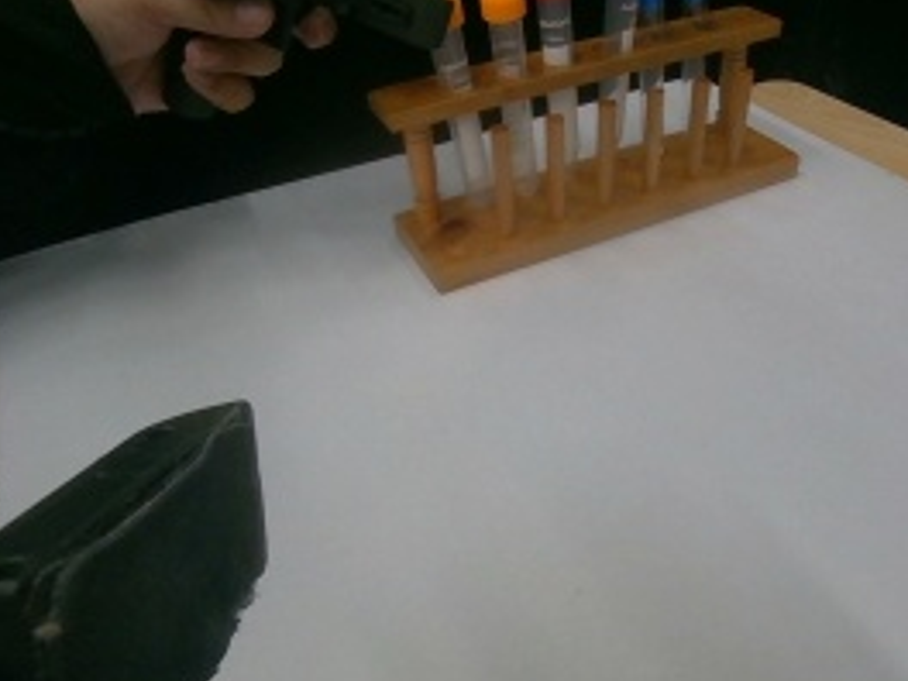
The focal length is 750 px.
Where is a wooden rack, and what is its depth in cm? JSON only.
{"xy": [638, 184], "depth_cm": 43.0}
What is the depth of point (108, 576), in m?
0.06
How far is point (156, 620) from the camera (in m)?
0.07
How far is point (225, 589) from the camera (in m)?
0.08
